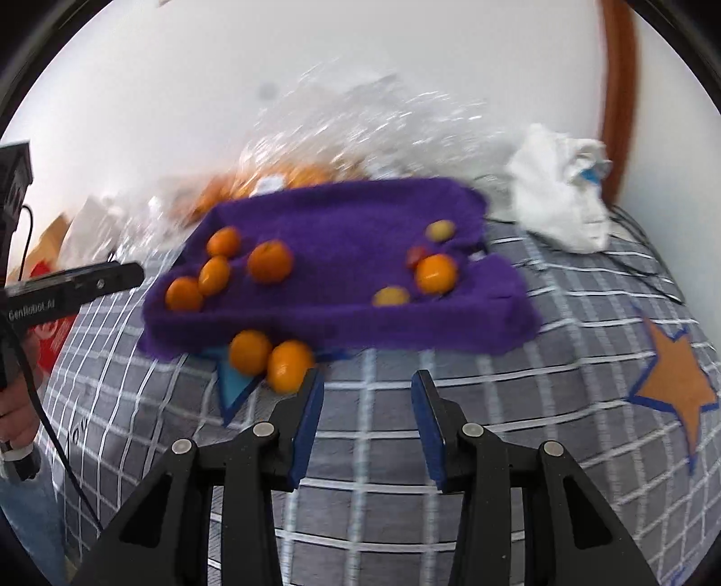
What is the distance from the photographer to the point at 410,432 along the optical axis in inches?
6.26

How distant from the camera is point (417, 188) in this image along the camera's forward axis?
0.312m

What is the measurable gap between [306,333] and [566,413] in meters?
0.198

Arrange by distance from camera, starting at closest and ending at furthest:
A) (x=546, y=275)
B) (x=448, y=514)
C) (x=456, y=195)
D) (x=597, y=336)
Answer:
(x=448, y=514) → (x=597, y=336) → (x=546, y=275) → (x=456, y=195)

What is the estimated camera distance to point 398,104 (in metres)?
0.342

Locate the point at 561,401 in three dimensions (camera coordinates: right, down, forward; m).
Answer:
(0.138, 0.067, 0.153)

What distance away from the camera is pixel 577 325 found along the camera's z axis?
0.188 m

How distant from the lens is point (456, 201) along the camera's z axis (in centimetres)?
28.6

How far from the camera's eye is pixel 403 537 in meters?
0.116

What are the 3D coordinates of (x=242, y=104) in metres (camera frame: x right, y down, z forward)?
(-0.219, -0.357, 0.357)

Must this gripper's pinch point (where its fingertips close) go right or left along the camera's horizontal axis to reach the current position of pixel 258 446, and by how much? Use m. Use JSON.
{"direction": "left", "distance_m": 0.032}

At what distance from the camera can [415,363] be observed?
196 mm

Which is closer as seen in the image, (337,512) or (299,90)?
(337,512)

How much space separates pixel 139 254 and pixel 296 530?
0.431 meters

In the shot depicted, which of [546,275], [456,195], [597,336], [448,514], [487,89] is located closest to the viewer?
[448,514]

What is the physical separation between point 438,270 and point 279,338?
135 millimetres

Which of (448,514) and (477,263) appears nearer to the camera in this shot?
(448,514)

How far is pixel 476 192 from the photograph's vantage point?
299 mm

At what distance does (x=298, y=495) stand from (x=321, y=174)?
40.1 centimetres

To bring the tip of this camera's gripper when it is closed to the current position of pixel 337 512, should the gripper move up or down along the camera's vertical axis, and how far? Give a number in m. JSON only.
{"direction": "down", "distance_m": 0.085}

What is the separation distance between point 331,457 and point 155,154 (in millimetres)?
652

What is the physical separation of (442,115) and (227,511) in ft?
1.476

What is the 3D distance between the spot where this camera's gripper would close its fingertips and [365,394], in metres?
0.060

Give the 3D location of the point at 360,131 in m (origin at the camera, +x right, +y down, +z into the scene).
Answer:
(-0.009, -0.269, 0.366)

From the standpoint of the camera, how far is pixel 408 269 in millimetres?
249

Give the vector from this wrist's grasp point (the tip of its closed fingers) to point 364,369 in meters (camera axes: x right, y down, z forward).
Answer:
(-0.002, 0.009, 0.069)

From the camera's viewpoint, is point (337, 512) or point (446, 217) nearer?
point (337, 512)
